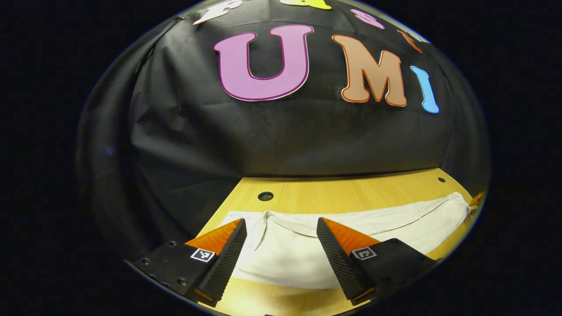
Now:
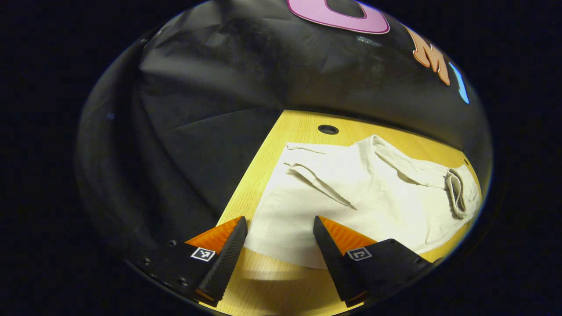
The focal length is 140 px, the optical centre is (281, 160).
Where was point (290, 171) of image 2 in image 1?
hidden
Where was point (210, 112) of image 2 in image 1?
[188, 181]
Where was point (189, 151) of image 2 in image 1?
[178, 207]
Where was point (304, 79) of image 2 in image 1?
[248, 153]
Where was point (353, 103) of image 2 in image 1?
[293, 166]
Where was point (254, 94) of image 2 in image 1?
[216, 168]
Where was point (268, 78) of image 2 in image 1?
[223, 155]
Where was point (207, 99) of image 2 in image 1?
[184, 172]
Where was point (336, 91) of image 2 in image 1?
[275, 159]
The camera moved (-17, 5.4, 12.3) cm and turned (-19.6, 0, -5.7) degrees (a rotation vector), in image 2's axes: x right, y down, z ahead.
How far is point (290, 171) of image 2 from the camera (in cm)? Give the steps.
Same point in image 1: hidden, so can't triangulate
Depth by eye ≈ 23.6 cm
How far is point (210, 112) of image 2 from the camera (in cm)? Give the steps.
Same point in image 1: (188, 181)
Lens distortion: too large to triangulate
Depth by eye ≈ 34.5 cm
